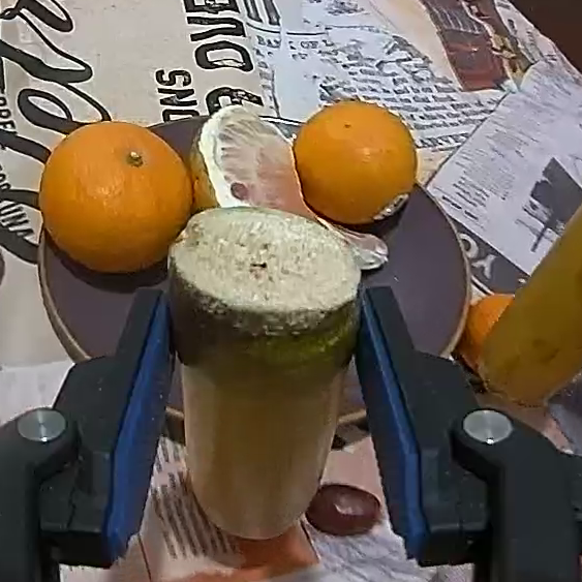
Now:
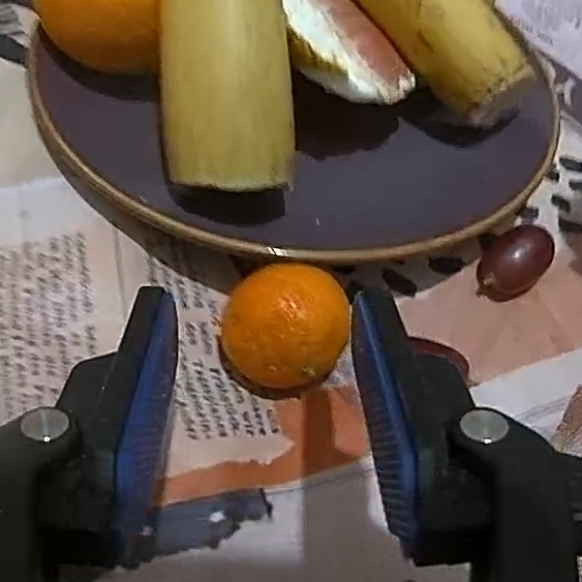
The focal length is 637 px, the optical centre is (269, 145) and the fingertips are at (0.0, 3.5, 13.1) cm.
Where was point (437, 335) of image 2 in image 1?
[363, 479]
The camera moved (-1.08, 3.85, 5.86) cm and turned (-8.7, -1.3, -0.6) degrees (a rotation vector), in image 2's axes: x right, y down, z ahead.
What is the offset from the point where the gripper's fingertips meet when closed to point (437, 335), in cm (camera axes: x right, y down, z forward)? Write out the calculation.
Same point in image 1: (363, 479)
Lens distortion: large, but it mostly cancels out here
With the camera's turn undone = (363, 479) rotated by (8.7, 1.3, 0.6) degrees = (369, 366)
Parallax in x = 369 - 437 = -68 px
Pixels from centre = 369 - 269 = 100 px
Depth = (focal length * move right - pixels from centre * move ahead) / parallax = (637 * (-1.08) - 100 * 5.86) / (-68) = (-687.96 - 586) / (-68) = -1273.96 / (-68) = 18.7 cm
Right of the camera ≈ 5.2 cm
Down from the camera ≈ 5.9 cm
From the fingertips = (right, down, depth) - fingertips = (5.2, 5.9, 18.7) - (0.0, 3.5, 13.1) = (5.2, 2.4, 5.6) cm
Between the fingers? no
